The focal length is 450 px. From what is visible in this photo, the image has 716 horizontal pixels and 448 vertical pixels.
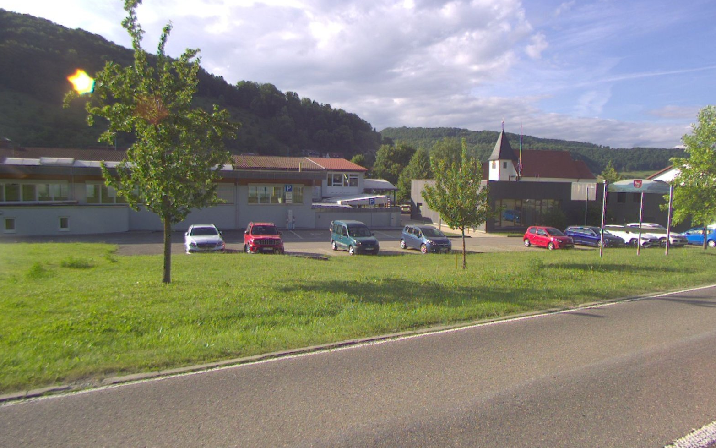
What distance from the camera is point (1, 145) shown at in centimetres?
4960

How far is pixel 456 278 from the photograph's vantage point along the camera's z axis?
1160 centimetres

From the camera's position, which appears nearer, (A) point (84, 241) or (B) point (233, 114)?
(B) point (233, 114)

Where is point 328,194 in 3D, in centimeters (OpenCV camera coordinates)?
(-392, -373, 5899)

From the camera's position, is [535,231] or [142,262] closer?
[142,262]

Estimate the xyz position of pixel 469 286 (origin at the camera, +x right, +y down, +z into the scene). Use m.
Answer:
(2.47, 1.33, 10.12)

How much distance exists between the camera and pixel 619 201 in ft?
170

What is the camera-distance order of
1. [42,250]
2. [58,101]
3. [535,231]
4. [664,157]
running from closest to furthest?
[58,101] < [42,250] < [664,157] < [535,231]

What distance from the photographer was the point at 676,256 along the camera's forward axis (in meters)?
17.9

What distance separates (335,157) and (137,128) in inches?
2131

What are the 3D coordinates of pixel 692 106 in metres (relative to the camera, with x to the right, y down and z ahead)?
(19.56, -6.65, 26.72)

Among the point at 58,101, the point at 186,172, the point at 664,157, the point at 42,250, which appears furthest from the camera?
the point at 664,157

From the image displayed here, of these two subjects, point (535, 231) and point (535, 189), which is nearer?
point (535, 231)

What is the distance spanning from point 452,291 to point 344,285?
2.32 m

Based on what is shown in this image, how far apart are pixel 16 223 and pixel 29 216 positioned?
0.85 m

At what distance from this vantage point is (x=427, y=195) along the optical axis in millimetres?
16303

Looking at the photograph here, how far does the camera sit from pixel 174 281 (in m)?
10.3

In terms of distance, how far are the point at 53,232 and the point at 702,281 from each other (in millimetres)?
34682

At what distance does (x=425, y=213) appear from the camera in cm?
5428

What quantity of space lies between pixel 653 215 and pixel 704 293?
2136 inches

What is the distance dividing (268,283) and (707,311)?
7642 mm

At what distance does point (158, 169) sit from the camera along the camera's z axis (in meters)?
9.83

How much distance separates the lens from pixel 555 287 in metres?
9.22
